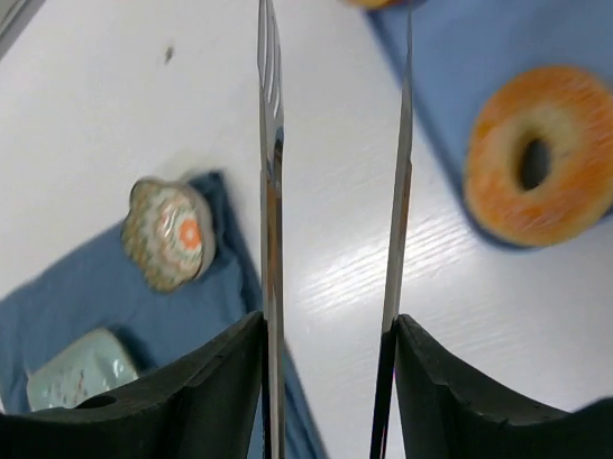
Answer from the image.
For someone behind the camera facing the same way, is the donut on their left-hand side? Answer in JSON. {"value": "no"}
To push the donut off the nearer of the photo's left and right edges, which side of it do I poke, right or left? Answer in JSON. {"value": "left"}
